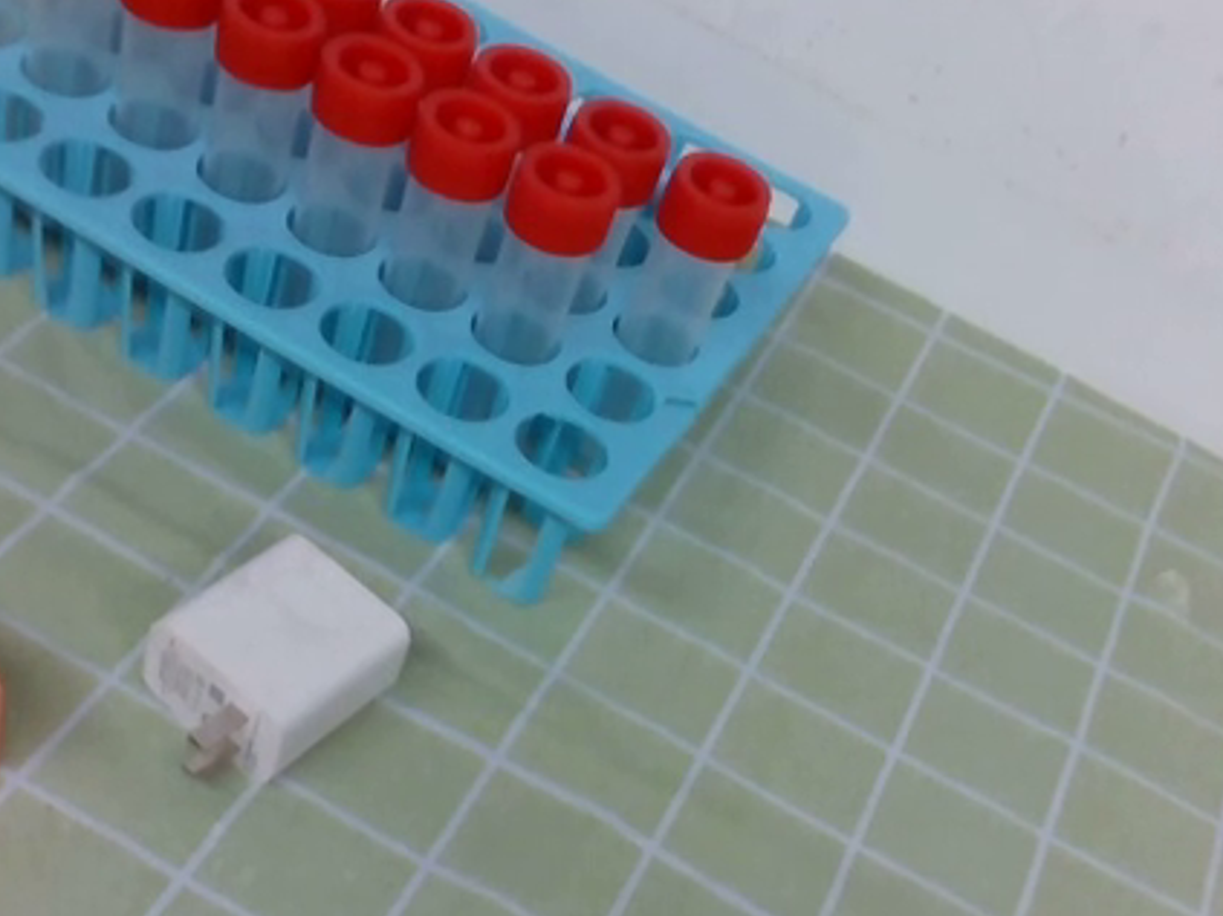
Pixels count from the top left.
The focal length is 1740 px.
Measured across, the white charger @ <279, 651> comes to 59 mm.
